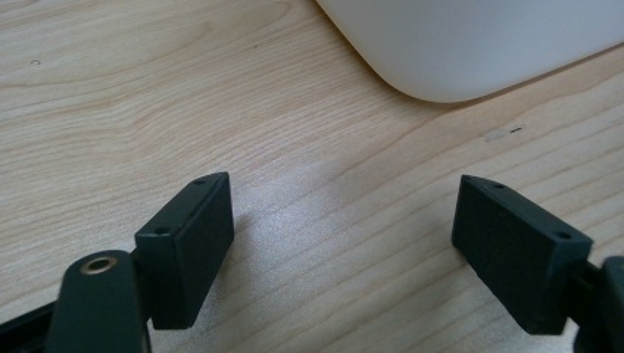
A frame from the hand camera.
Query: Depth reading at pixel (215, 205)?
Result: roughly 7.9 cm
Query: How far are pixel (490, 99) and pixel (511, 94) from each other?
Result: roughly 1.0 cm
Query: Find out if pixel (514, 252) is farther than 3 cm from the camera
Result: yes
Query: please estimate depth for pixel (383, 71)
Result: roughly 12.5 cm
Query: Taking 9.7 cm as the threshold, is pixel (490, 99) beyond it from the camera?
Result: yes
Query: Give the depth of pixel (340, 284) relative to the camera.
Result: roughly 9.8 cm
